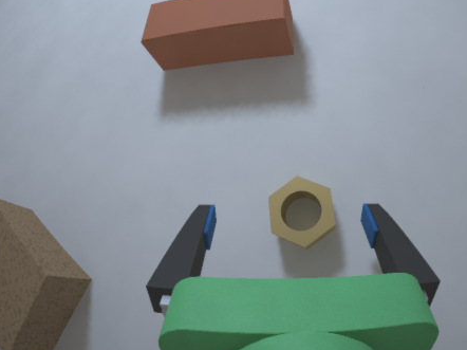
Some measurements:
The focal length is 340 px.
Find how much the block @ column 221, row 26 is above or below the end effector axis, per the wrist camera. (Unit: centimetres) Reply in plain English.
That's 9.7 centimetres up, gripper frame.

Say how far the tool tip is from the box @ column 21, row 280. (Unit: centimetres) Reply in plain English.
That's about 19.7 centimetres.

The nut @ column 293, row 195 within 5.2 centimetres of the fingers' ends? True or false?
true

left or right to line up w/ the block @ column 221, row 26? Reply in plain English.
That's left.

